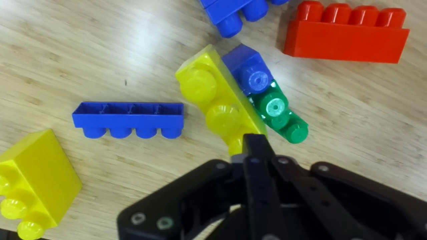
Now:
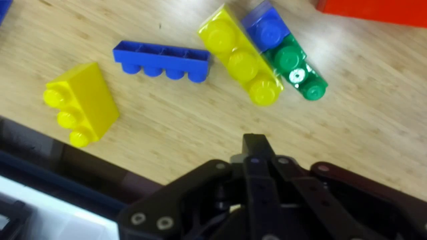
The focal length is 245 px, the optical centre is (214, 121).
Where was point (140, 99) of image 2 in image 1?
[106, 164]
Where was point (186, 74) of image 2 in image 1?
[159, 130]
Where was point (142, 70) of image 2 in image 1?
[108, 133]
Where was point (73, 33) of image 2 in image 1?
[20, 100]
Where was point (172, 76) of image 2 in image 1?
[143, 135]
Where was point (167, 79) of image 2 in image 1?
[138, 138]
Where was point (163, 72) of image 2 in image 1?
[133, 132]
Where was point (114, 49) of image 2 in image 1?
[74, 113]
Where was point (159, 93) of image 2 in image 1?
[128, 154]
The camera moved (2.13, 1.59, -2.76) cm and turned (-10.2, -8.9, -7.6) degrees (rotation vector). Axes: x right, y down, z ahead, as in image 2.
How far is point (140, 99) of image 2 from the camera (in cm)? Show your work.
Same point in image 1: (106, 164)
Lens distortion: small
Without the rotation = (106, 164) rotated by (10.2, 8.9, 7.6) degrees = (148, 108)
Parallax in y = 108 − 99 = 9 px, too small to triangulate
Estimated depth ≈ 41.0 cm
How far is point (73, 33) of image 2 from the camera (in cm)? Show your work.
Same point in image 1: (20, 100)
Lens distortion: small
Without the rotation = (20, 100) rotated by (10.2, 8.9, 7.6) degrees = (76, 38)
Parallax in y = 38 − 33 = 5 px, too small to triangulate
Estimated depth ≈ 36.2 cm
